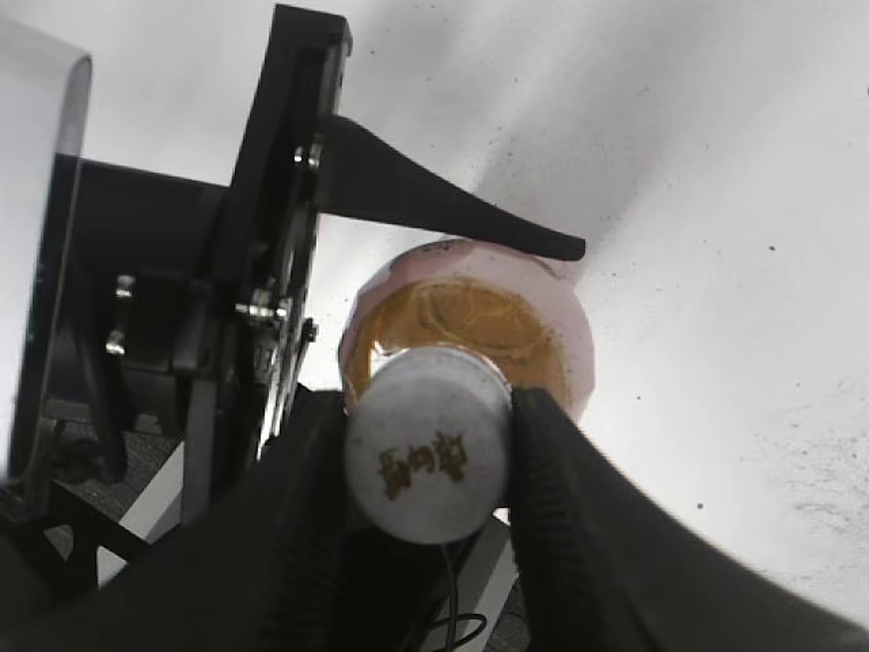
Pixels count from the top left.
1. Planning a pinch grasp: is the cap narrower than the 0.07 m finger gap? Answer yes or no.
yes
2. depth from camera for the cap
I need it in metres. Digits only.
0.106
